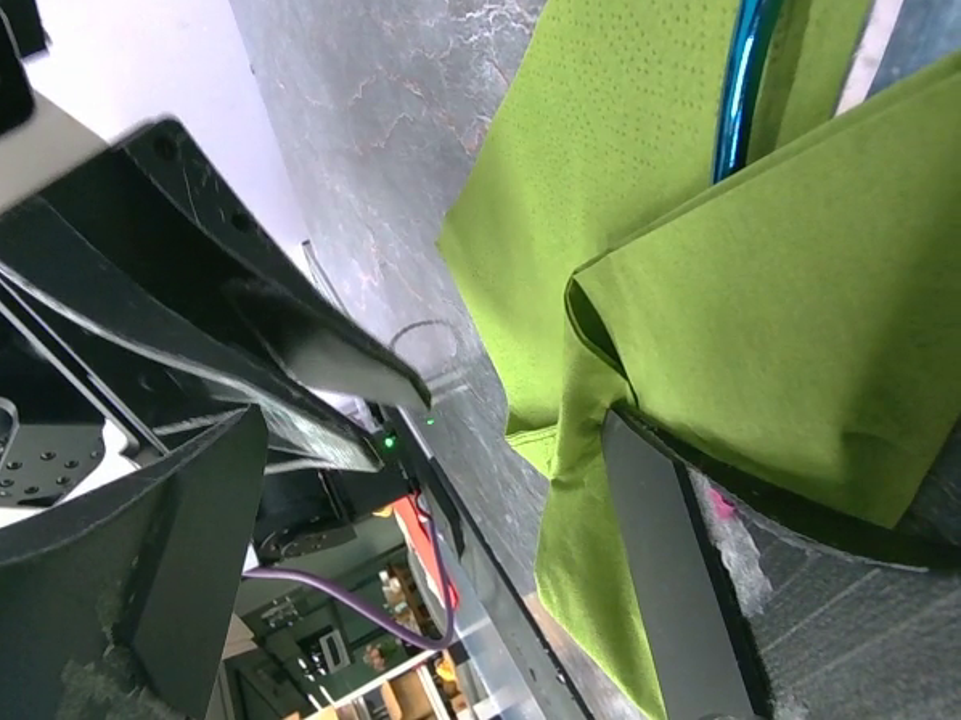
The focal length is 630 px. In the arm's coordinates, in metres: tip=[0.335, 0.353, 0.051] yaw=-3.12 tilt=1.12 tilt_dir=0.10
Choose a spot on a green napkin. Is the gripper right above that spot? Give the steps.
Green napkin: at (723, 309)
Spot straight below the gripper: (585, 356)
Error right in the image: about 0.032 m
Error up in the image: about 0.060 m
Image right, in the arm's axes = (cos(yaw), sin(yaw)) = (cos(-3.12), sin(-3.12)) = (-1.000, -0.022)
Image up, in the arm's axes = (-sin(yaw), cos(yaw)) = (0.022, -1.000)
Move = error right * image right + error up * image up = 0.032 * (-1.000, -0.022) + 0.060 * (0.022, -1.000) = (-0.031, -0.061) m
Goal = tip + move = (0.335, 0.353) + (-0.031, -0.061) = (0.304, 0.292) m
Distance to move = sqrt((-0.031)^2 + (-0.061)^2) = 0.068 m
Lined up (within 0.02 m)? 0.068 >= 0.02, so no
